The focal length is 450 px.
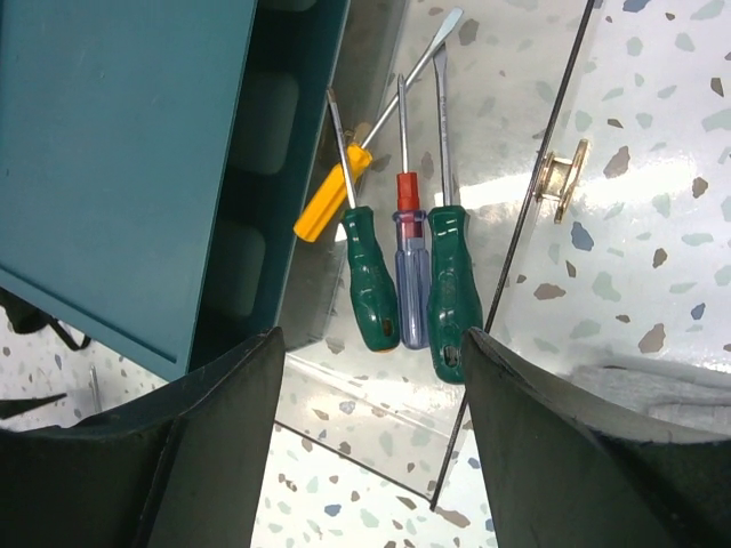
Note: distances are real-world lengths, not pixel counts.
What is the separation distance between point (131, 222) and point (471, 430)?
28.5 centimetres

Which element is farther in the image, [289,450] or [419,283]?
[289,450]

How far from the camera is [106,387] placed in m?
0.546

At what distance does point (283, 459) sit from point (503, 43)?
0.408 meters

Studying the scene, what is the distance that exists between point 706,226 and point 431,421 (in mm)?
239

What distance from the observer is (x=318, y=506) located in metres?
0.424

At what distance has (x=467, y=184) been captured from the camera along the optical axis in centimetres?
34.2

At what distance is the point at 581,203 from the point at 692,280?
0.084 m

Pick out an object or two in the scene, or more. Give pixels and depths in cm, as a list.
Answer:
- box [503,103]: 32.7 cm

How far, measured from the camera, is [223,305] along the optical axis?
33.7cm

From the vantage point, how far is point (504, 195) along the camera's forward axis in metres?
0.332

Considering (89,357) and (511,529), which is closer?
(511,529)

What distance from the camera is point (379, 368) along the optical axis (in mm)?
386

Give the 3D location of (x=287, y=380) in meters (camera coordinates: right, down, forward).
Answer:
(-0.083, 0.095, 0.429)

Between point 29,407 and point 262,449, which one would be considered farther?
point 29,407

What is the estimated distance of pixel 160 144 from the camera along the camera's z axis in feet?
0.840

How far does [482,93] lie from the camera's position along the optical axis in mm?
332

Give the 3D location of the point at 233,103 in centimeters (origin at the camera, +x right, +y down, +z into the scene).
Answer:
(-7.2, -9.1, 22.9)
